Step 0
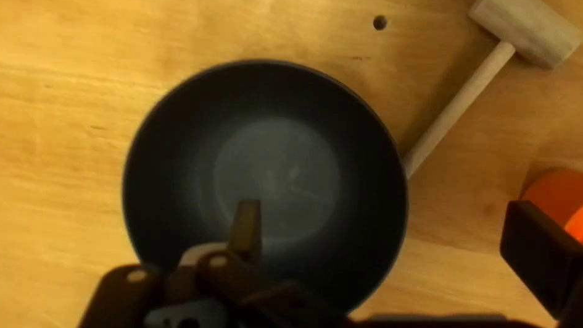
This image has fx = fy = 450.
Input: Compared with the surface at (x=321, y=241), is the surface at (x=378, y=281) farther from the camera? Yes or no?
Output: No.
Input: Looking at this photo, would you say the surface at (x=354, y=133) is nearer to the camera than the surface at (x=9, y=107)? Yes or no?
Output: Yes.
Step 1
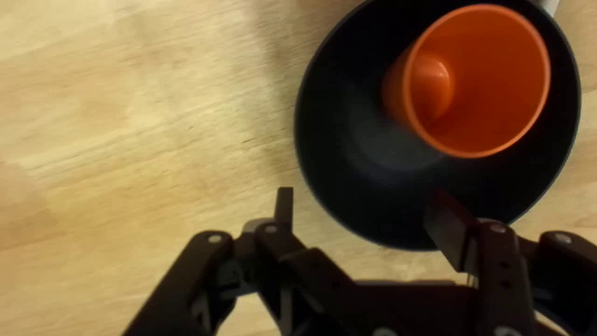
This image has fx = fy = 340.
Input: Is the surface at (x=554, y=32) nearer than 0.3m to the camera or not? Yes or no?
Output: Yes.
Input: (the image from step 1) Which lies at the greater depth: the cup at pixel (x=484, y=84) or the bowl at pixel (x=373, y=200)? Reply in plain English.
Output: It would be the bowl.
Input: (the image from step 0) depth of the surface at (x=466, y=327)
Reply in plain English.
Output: 0.093m.
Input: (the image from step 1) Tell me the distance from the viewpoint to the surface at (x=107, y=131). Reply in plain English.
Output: Depth: 0.297m.
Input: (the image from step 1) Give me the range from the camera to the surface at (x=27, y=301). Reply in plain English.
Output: About 0.361m.
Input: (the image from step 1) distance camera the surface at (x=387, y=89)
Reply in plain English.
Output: Roughly 0.237m from the viewpoint.
